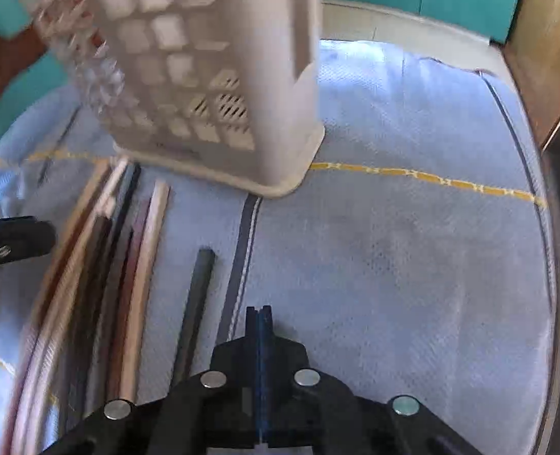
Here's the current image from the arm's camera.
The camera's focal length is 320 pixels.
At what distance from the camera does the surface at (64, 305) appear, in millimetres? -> 127 millimetres
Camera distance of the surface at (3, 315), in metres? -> 0.13 metres
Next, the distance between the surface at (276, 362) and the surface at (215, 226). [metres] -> 0.08 metres
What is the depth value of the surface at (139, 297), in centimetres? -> 13 centimetres
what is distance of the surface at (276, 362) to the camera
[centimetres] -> 9 centimetres
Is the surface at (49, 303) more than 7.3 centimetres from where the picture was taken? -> yes
